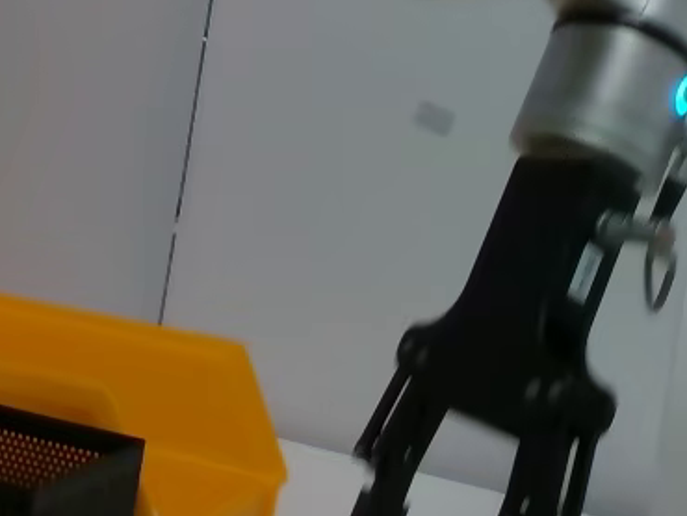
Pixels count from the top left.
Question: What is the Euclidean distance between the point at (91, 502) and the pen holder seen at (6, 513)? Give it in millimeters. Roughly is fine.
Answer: approx. 35 millimeters

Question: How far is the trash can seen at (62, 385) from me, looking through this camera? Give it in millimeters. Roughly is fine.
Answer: approx. 450 millimeters

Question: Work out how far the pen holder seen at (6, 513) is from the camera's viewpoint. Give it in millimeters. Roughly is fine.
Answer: approx. 355 millimeters

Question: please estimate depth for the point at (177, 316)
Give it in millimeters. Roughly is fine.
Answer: approx. 924 millimeters

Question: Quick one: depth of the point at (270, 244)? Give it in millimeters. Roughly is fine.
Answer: approx. 897 millimeters

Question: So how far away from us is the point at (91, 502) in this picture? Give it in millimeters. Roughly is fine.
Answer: approx. 385 millimeters

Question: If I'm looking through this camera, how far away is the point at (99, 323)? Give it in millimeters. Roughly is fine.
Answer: approx. 592 millimeters

